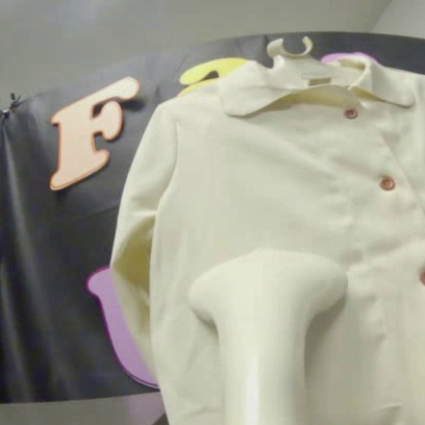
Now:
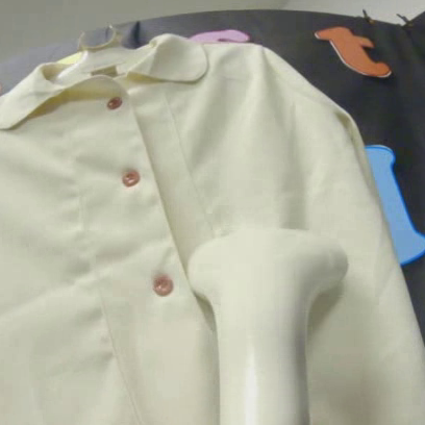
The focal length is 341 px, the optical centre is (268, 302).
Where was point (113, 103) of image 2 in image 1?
[349, 113]
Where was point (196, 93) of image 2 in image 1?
[413, 116]
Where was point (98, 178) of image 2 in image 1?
[357, 179]
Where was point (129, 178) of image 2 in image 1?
[386, 183]
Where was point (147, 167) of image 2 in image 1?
[401, 176]
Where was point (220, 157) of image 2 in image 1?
out of view
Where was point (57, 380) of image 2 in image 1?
[332, 357]
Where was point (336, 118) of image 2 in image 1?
out of view
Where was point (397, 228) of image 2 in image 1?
out of view
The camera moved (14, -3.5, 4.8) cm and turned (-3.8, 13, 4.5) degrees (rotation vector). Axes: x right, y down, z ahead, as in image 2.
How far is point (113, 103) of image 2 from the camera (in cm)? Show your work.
Same point in image 1: (349, 113)
Lens distortion: too large to triangulate
Depth by eye ≈ 23.8 cm
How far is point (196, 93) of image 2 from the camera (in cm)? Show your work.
Same point in image 1: (413, 116)
Lens distortion: too large to triangulate
Depth by eye ≈ 26.2 cm
